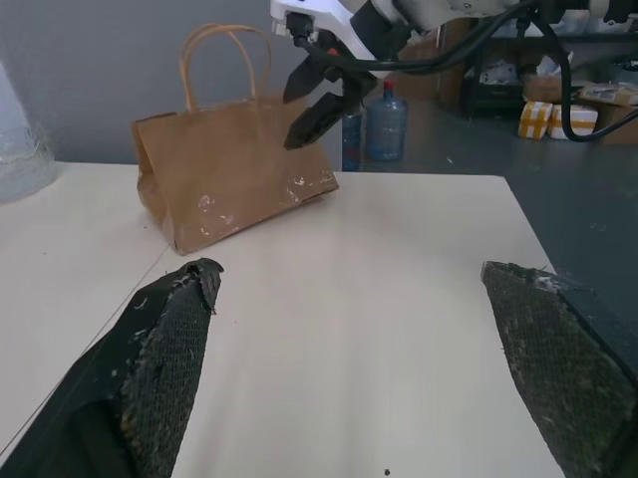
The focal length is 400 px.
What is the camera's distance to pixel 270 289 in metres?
0.35

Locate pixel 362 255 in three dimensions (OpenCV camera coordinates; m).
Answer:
(0.041, 0.014, 0.391)

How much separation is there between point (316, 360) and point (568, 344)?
0.23 metres

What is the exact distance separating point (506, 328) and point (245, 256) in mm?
327

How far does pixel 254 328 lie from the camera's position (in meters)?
0.31

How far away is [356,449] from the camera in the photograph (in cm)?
23.2

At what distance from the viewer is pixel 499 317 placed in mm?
91

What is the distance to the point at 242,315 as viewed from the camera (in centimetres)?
32.3

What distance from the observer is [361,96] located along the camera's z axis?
1.112 feet

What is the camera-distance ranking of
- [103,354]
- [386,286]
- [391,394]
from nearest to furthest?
1. [103,354]
2. [391,394]
3. [386,286]

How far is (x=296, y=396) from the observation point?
0.856 feet

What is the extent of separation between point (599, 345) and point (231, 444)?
225 millimetres

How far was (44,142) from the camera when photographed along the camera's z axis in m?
0.61

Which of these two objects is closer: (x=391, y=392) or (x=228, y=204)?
(x=391, y=392)

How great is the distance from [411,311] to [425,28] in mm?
229

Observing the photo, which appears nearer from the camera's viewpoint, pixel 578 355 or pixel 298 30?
pixel 578 355

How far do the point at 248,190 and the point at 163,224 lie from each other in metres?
0.10

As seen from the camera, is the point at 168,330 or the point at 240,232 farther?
the point at 240,232

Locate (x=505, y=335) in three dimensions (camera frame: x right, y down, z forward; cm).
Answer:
(4.2, 2.1, 8.9)

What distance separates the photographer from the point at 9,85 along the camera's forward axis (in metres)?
0.71

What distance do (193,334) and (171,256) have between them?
346mm

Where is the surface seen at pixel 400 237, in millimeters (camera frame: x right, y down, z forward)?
(83, -4, 417)

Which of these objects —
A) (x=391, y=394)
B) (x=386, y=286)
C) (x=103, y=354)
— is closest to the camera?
(x=103, y=354)
